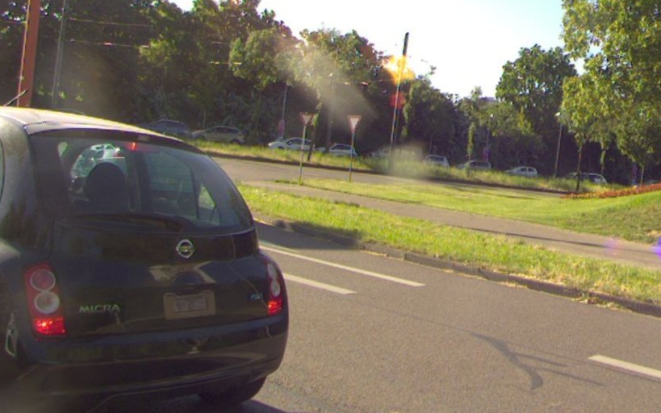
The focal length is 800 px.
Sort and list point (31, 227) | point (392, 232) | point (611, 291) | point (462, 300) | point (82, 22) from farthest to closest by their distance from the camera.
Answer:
point (82, 22) > point (392, 232) > point (611, 291) > point (462, 300) > point (31, 227)

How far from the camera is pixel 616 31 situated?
760 inches

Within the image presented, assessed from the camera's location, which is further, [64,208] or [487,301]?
[487,301]

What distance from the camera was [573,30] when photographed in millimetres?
22118

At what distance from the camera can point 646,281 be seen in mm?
11440

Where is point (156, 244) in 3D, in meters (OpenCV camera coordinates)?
(-0.79, 0.17, 4.05)

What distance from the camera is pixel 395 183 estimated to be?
1580 inches

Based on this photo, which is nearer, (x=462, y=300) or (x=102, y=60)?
(x=462, y=300)

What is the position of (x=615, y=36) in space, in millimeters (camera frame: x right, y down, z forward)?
(7203, -4169, 19175)

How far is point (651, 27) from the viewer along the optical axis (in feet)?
60.4

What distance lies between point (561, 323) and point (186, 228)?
556cm

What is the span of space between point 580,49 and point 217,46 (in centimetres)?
5944

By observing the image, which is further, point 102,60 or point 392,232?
point 102,60

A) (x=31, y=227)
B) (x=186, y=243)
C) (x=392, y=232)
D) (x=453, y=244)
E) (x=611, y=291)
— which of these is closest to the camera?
(x=31, y=227)

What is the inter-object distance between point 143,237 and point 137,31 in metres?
70.5

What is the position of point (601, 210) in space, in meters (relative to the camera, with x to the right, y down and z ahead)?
(8.56, 0.17, 24.18)

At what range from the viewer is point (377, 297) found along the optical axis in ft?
29.7

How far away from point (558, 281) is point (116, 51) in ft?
204

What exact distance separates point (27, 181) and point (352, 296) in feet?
17.6

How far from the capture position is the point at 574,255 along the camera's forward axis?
584 inches

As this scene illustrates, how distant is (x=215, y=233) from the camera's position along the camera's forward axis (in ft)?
14.1

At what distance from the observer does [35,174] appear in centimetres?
401

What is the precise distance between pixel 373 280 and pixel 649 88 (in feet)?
38.9
